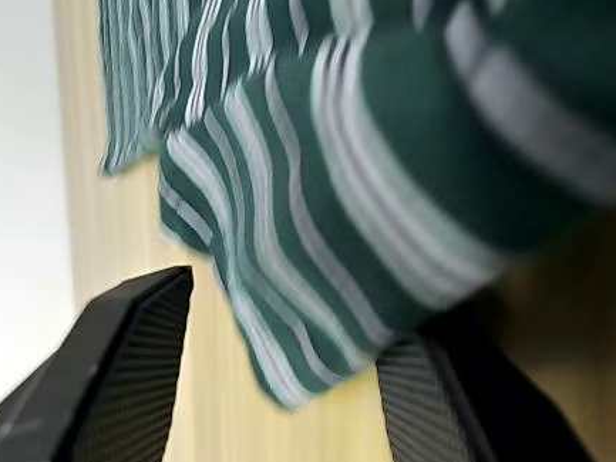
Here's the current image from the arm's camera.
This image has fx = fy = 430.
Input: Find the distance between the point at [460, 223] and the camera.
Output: around 0.065 m
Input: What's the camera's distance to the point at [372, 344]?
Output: around 0.079 m
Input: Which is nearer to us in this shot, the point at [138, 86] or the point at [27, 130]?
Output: the point at [138, 86]
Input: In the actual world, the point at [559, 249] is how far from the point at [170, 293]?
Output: around 0.070 m
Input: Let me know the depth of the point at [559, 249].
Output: around 0.077 m
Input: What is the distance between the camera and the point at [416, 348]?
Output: around 0.071 m
